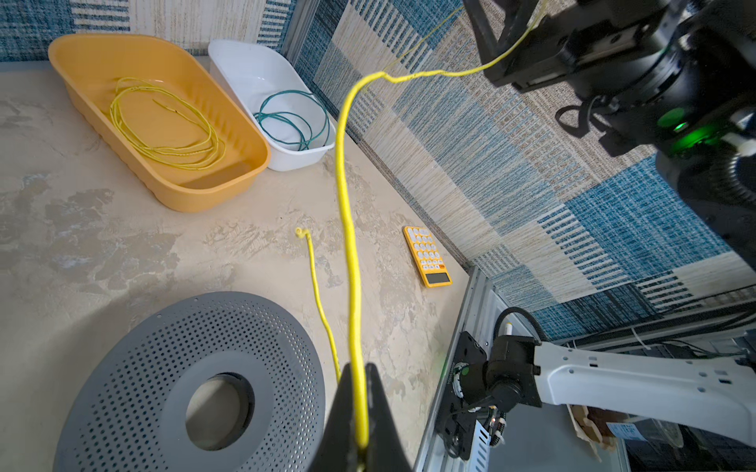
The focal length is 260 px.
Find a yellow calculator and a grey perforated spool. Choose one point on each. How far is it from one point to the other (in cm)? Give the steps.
Yellow calculator: pixel (427, 255), depth: about 59.7 cm
Grey perforated spool: pixel (163, 388), depth: about 21.9 cm
Difference in the image plane: about 31.8 cm
Depth difference = 59.7 - 21.9 = 37.8 cm
Total distance = sqrt(difference in the image plane^2 + depth difference^2) = sqrt(31.8^2 + 37.8^2) = 49.4 cm
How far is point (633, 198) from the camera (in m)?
0.489
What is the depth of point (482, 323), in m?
0.613
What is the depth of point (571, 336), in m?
0.675
